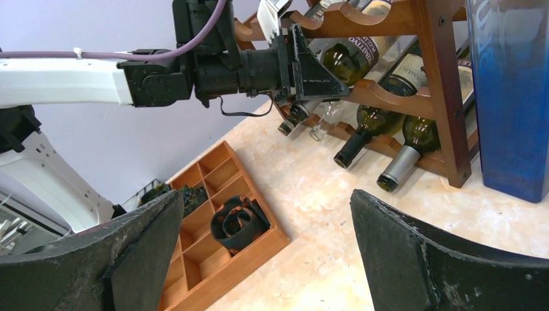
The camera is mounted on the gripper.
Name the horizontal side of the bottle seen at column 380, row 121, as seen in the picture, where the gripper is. left
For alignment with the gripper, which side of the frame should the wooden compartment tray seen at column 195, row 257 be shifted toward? right
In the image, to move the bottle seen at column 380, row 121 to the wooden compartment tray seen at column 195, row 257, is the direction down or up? down
